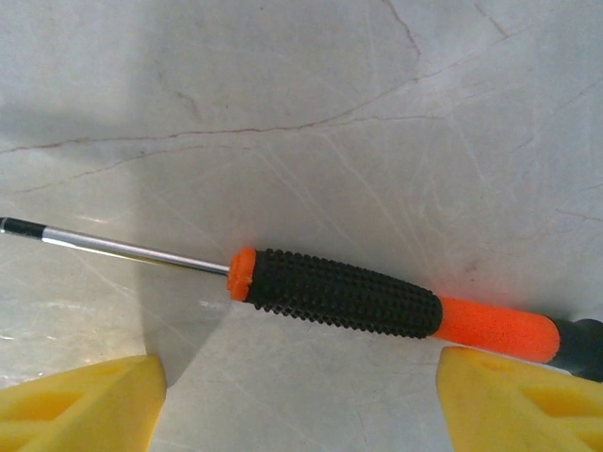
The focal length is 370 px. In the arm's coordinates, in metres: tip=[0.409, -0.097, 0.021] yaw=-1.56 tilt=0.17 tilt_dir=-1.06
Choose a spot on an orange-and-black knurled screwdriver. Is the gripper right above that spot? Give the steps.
Orange-and-black knurled screwdriver: pixel (339, 294)
Going straight down, the gripper lands at: (297, 359)
Error right in the picture ≈ 0.007 m
Error up in the picture ≈ 0.026 m
Picture right, in the arm's axes = (cos(yaw), sin(yaw)) = (cos(-1.56), sin(-1.56)) = (0.011, -1.000)
Picture up, in the arm's axes = (-sin(yaw), cos(yaw)) = (1.000, 0.011)
Move = error right · picture right + error up · picture up = 0.007 · (0.011, -1.000) + 0.026 · (1.000, 0.011) = (0.026, -0.007) m
Goal = tip + move = (0.409, -0.097) + (0.026, -0.007) = (0.435, -0.104) m
Length of the move = √(0.026² + (-0.007)²) = 0.027 m
Lined up (within 0.02 m)? 0.027 ≥ 0.02, so no
